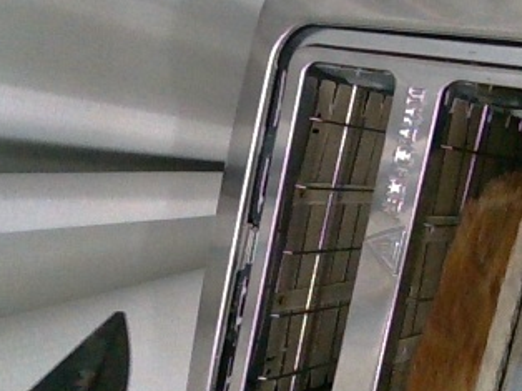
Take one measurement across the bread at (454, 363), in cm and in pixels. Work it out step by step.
Physical span ≈ 2.6 cm
Edges: (416, 354), (500, 374)
Span in pixels = sqrt((500 - 416)^2 + (374 - 354)^2) = 86 px
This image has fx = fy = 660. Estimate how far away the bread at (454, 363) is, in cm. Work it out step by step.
Distance from the camera = focal length * physical span / span in pixels = 660 * 2.6 / 86 = 20.0 cm
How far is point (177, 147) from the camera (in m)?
0.388
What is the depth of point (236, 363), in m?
0.240
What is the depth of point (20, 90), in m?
0.300
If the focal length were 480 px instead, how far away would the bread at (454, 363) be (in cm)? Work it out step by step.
Distance from the camera = focal length * physical span / span in pixels = 480 * 2.6 / 86 = 14.5 cm
